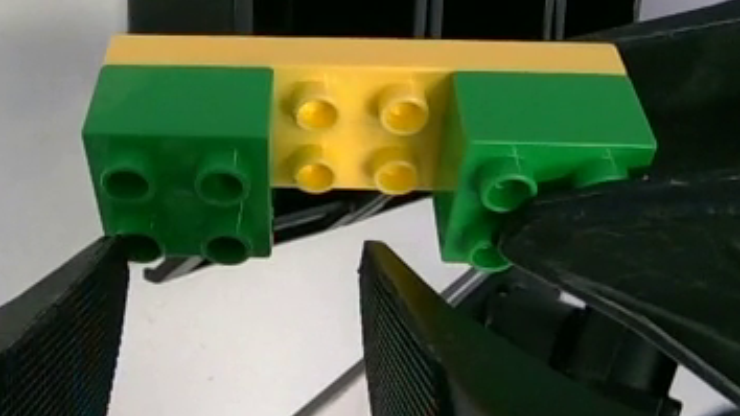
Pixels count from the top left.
From the camera's viewpoint, would 'go left of the green brick at pixel (174, 136)' be a good hint for finding the green lego at pixel (521, 132)?
Answer: no
If the camera pans steadily, which direction, left or right, makes the green lego at pixel (521, 132) drop out of view soonest?
Answer: left
